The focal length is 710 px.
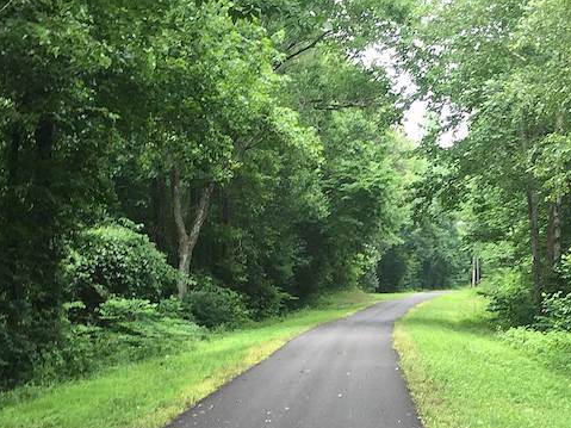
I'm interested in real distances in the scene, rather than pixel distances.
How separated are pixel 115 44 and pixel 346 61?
16.7 meters

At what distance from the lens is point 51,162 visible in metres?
14.3

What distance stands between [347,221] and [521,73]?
56.5ft

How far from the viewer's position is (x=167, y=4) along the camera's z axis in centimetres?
931

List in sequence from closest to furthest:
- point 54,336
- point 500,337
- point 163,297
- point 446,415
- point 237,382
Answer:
point 446,415 → point 237,382 → point 54,336 → point 500,337 → point 163,297

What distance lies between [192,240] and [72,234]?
891cm

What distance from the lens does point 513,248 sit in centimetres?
3081

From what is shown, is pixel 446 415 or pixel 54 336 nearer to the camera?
pixel 446 415

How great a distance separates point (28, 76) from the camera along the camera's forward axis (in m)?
11.9

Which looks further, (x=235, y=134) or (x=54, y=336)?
(x=235, y=134)

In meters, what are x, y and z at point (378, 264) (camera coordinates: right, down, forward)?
(7.94, 4.24, 60.59)

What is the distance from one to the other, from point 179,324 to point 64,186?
674 cm

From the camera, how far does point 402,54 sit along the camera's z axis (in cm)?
2439

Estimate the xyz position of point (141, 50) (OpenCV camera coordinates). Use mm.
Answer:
(-2224, -2537, 11183)

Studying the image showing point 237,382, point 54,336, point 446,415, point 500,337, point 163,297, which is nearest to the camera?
point 446,415

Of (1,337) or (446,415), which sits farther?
(1,337)

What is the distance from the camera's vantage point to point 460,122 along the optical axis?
2212 centimetres

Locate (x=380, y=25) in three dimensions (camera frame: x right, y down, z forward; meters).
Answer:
(3.35, -6.61, 24.63)

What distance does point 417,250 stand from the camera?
64.9 meters

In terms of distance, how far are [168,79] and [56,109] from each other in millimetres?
2043

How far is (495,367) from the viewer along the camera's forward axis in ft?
41.2

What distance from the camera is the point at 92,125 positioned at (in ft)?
46.4

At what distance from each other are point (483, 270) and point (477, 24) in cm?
3520
